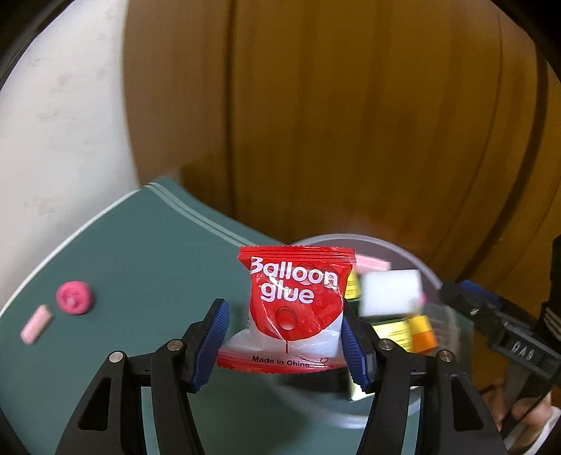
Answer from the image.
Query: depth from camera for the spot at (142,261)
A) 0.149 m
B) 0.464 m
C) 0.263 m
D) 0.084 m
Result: C
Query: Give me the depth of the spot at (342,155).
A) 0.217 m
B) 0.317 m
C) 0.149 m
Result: A
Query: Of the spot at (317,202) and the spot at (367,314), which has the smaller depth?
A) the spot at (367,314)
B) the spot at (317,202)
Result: A
